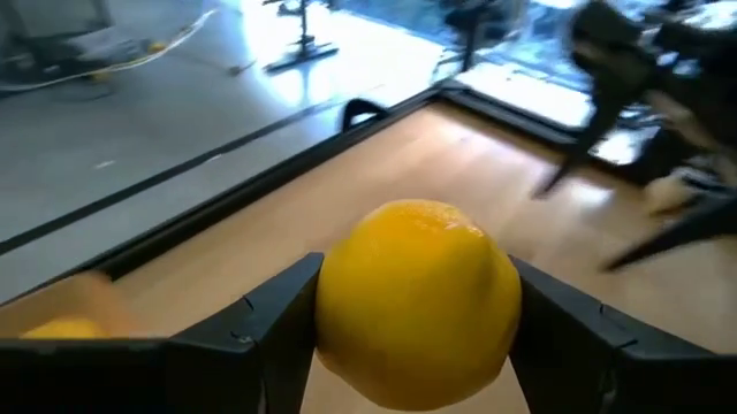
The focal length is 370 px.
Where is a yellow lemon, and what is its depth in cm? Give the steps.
Pixel: (417, 301)
Edge pixels: (339, 242), (495, 377)
Size in pixels = sqrt((495 - 339)^2 + (377 - 242)^2) = 206 px
True size ≈ 4.6 cm
Distance = focal length * true size / size in pixels = 370 * 4.6 / 206 = 8.3 cm
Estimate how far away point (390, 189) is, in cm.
48.6
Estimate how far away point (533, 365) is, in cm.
8.5
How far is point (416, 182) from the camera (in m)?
0.502
